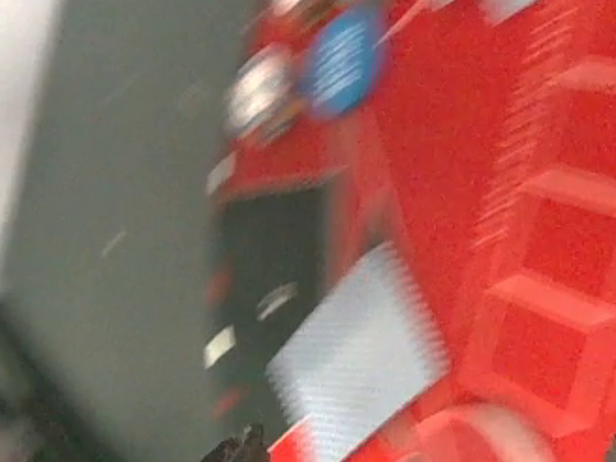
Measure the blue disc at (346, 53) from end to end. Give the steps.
Physical span ≈ 4.9 cm
Opposite edges: (337, 115), (353, 9)
Span in pixels = √((353 - 337)² + (115 - 9)²) = 107 px
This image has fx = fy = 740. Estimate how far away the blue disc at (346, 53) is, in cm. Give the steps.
Depth = focal length · physical span / span in pixels = 740 · 4.9 / 107 = 33.9 cm
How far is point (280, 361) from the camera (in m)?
0.339
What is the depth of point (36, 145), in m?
0.659
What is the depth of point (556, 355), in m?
0.236
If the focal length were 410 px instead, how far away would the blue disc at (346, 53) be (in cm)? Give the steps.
Depth = focal length · physical span / span in pixels = 410 · 4.9 / 107 = 18.8 cm
